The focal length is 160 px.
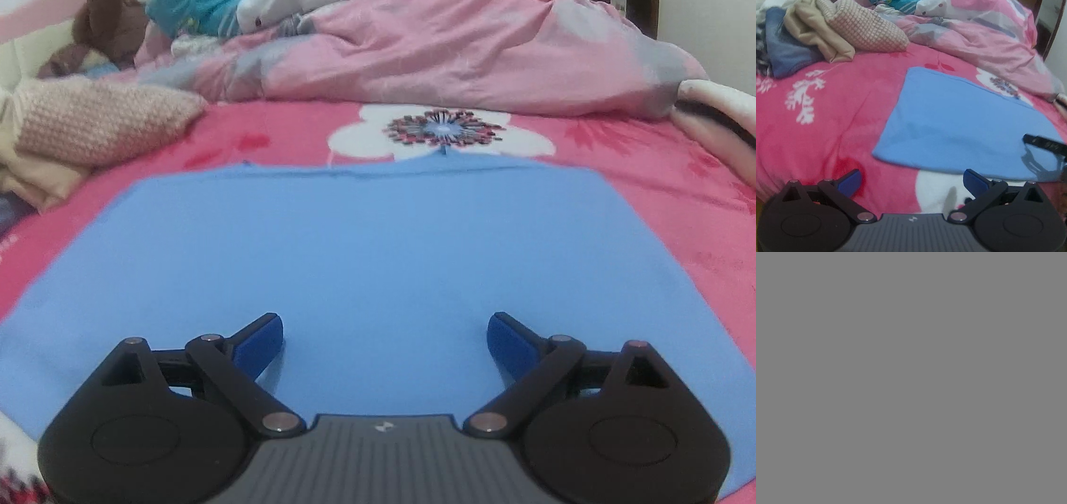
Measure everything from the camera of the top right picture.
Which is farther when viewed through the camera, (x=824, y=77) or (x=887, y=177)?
(x=824, y=77)

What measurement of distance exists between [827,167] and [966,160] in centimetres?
16.6

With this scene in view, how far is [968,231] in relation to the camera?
0.159 ft

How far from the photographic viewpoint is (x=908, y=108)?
240mm

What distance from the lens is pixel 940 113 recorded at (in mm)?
254

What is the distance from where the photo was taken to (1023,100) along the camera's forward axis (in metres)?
0.462

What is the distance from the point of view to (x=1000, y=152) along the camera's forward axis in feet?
0.714

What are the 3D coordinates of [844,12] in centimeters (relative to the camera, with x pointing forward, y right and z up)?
(28.1, -16.2, 27.9)

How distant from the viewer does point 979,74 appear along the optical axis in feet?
1.654

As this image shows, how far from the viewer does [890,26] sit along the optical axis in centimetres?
43.7

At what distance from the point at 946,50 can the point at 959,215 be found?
63.1cm

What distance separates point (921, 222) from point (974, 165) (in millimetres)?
152

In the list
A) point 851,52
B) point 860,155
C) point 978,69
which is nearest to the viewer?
point 860,155

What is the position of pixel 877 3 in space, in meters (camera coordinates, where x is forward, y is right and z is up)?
(0.653, -0.185, 0.672)

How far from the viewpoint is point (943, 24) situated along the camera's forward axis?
0.643m

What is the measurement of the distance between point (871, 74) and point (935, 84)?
13.8cm

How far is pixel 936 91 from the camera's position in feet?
1.016

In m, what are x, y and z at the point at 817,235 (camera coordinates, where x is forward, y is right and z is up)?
(0.041, -0.036, -0.041)

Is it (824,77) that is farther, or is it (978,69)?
(978,69)

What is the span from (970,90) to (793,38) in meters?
0.452

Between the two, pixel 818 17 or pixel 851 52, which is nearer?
pixel 818 17

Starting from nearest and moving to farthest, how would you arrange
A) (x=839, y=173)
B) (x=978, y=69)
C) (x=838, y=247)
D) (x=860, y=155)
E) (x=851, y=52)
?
(x=838, y=247), (x=839, y=173), (x=860, y=155), (x=851, y=52), (x=978, y=69)

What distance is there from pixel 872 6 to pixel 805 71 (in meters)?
0.671
